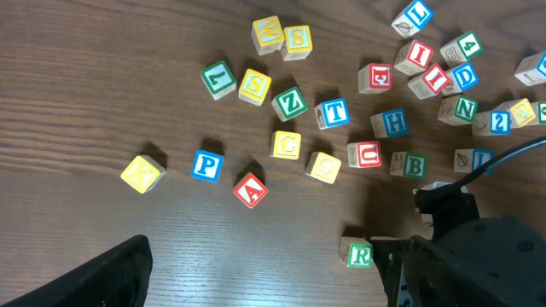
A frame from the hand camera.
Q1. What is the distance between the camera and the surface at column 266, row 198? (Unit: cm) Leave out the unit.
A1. 34.6

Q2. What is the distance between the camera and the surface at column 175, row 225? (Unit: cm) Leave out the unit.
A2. 33.0

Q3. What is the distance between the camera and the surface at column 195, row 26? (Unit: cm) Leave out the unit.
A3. 33.6

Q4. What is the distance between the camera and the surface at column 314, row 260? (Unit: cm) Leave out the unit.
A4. 35.5

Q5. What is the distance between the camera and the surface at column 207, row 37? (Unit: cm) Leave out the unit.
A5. 33.8

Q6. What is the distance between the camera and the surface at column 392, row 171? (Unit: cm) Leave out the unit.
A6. 36.5

